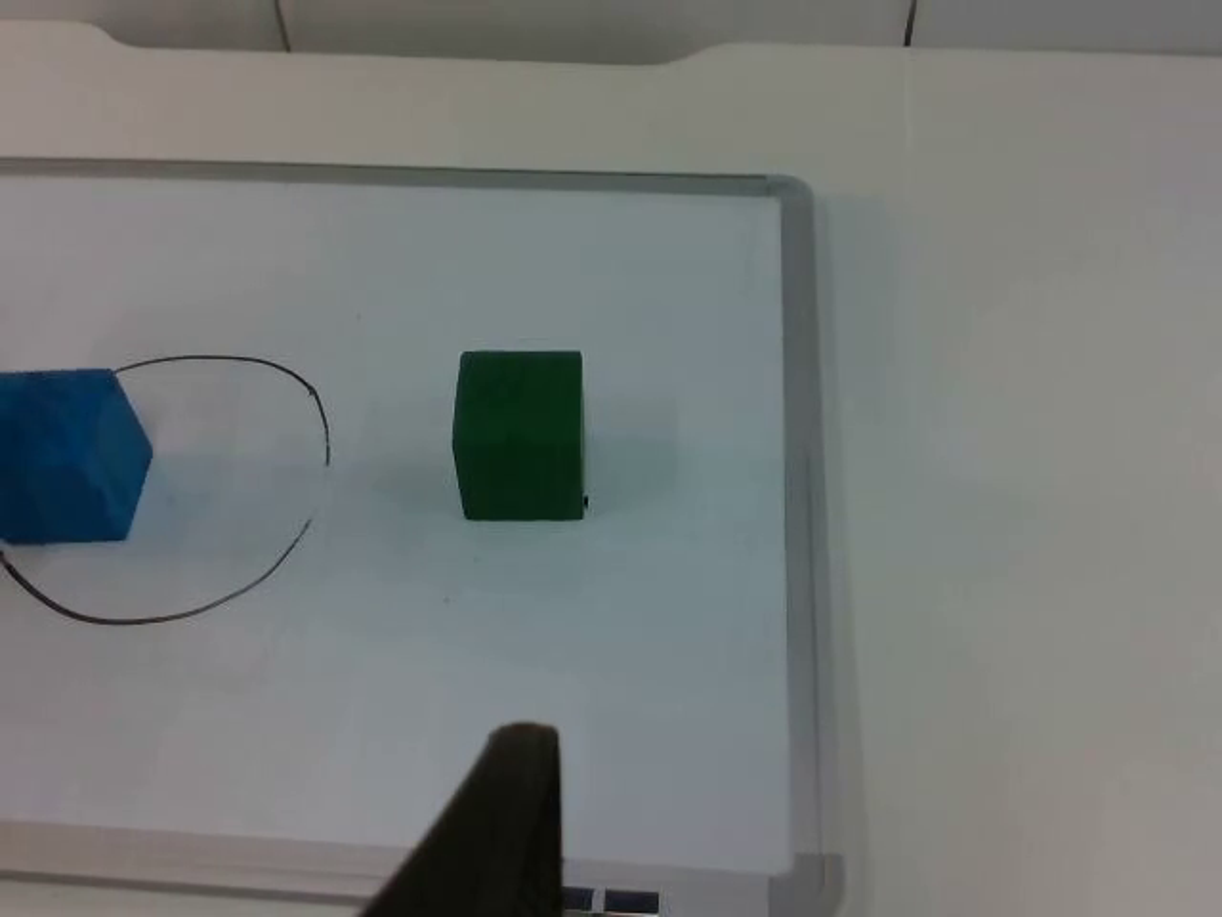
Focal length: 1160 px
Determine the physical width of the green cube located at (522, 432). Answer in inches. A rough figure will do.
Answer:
Something like 2in.
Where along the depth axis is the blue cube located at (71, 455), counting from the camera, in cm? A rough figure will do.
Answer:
It's 43cm away.
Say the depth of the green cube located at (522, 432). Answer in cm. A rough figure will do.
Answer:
Roughly 43cm from the viewpoint.
